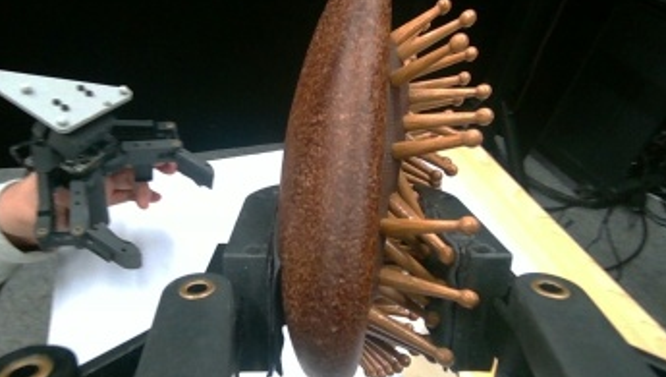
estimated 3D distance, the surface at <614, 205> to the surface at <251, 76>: 142.6 centimetres
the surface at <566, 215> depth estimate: 157.1 centimetres
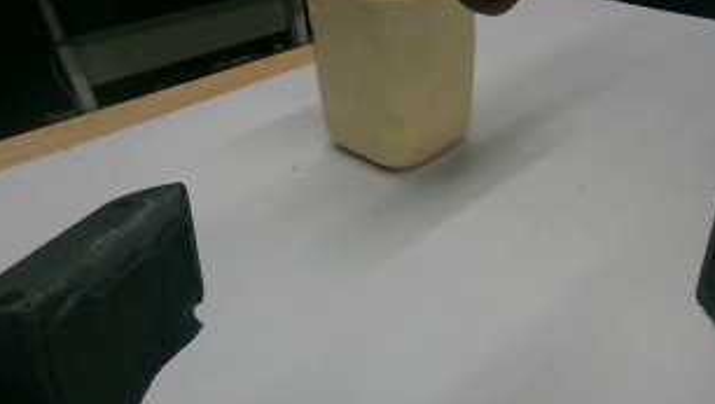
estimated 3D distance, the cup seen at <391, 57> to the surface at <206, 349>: 17.6 centimetres
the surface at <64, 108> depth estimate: 160.9 centimetres
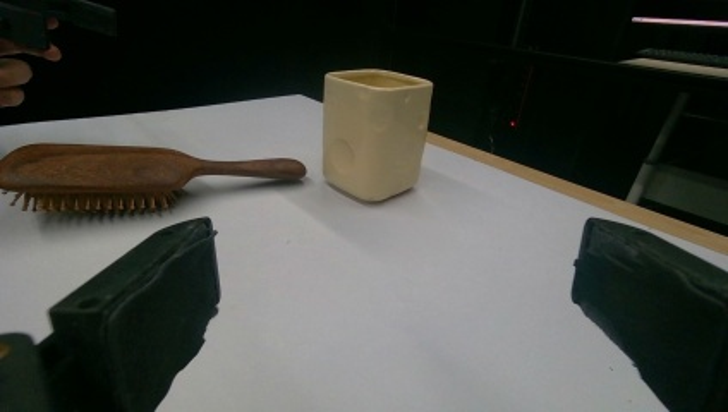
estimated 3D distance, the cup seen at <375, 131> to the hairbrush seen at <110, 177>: 21.8 centimetres
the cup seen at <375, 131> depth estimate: 32.2 centimetres
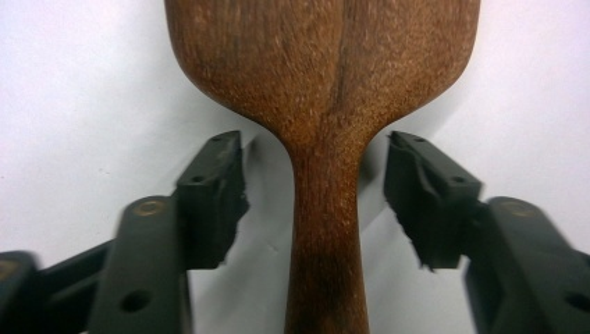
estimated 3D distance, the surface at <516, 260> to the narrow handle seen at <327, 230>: 3.7 centimetres
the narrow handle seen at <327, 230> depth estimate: 7.3 centimetres
